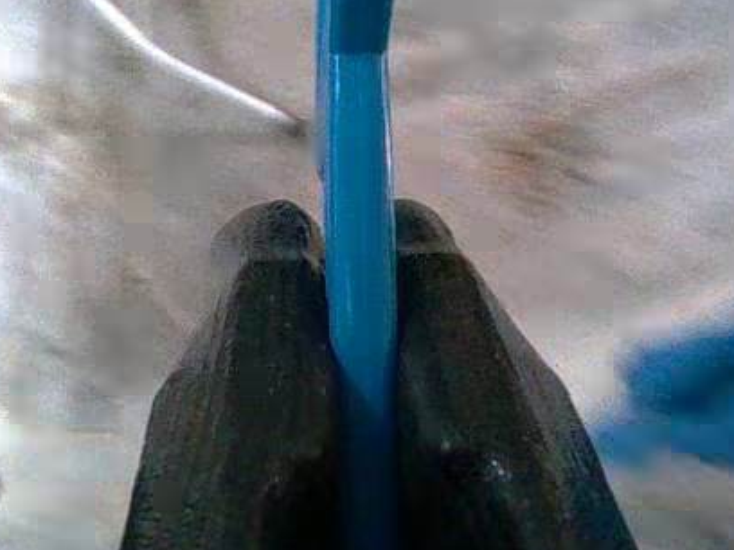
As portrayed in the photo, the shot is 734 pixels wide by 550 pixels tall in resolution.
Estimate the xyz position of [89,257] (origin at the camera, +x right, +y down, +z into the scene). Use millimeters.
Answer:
(-343, -21, 884)

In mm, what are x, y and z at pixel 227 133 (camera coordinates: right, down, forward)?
(-193, -194, 987)

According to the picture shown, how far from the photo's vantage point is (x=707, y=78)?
3.487ft

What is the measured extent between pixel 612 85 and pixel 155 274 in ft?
2.25

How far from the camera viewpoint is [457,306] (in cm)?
7.0

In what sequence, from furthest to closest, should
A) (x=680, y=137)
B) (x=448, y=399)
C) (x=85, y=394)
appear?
1. (x=680, y=137)
2. (x=85, y=394)
3. (x=448, y=399)

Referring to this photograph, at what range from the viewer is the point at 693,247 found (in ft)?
2.99

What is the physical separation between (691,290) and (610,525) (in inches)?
35.36

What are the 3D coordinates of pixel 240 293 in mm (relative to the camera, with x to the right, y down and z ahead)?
(-12, 2, 71)

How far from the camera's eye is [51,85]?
1.03 m

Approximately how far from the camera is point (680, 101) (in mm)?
1037

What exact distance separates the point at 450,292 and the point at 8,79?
114.3cm

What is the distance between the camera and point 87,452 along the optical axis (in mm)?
769

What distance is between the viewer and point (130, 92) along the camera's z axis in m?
1.03

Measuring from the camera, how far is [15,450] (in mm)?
768

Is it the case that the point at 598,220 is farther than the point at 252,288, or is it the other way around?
the point at 598,220

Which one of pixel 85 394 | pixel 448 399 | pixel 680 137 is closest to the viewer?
pixel 448 399

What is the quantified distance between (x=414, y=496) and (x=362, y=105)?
0.122ft

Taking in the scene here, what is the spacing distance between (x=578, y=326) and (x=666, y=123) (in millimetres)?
354

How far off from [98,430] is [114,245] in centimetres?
23.3

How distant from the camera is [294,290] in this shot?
71 millimetres

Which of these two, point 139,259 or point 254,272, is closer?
point 254,272

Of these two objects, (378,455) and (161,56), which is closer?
(378,455)
